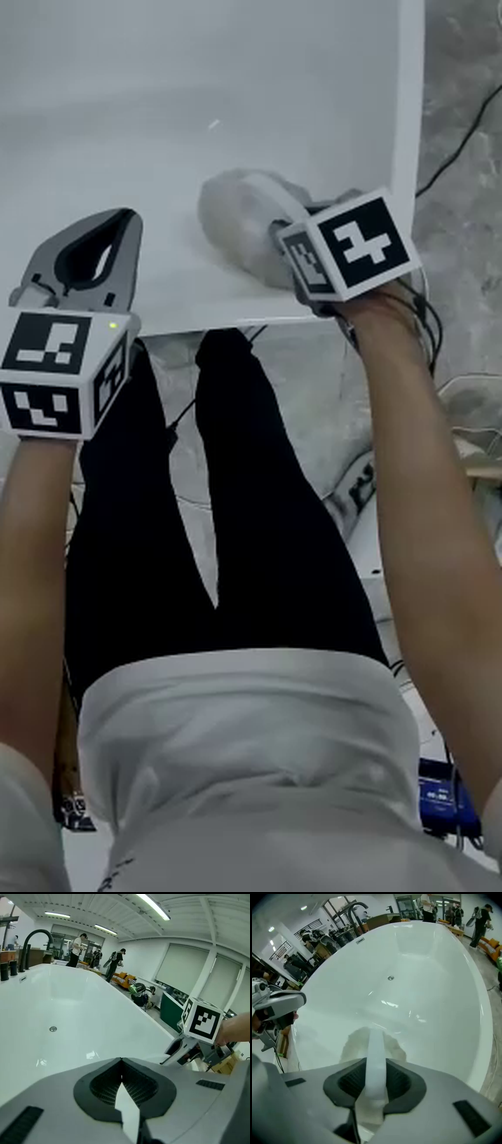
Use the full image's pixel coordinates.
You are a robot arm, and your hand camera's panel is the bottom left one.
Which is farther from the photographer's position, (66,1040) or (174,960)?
(174,960)

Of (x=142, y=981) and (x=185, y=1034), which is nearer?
(x=185, y=1034)

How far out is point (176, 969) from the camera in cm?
244.2

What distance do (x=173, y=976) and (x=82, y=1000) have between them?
3.000m

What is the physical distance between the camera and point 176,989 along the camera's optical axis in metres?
2.567

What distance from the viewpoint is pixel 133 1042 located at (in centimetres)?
40.2

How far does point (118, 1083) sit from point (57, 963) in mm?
5791

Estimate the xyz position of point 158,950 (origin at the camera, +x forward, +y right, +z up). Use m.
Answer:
(2.760, 1.413, 2.804)

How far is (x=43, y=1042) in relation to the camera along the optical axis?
445 millimetres

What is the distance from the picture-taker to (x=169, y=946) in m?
2.495

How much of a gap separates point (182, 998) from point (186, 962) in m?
1.272

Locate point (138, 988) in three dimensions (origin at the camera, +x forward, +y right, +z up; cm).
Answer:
(197.7, 33.7, 75.4)

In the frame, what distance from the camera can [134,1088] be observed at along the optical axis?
76 mm

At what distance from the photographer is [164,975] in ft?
9.237

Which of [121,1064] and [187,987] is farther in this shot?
[187,987]

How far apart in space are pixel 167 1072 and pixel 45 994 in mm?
1250

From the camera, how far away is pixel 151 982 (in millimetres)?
2523
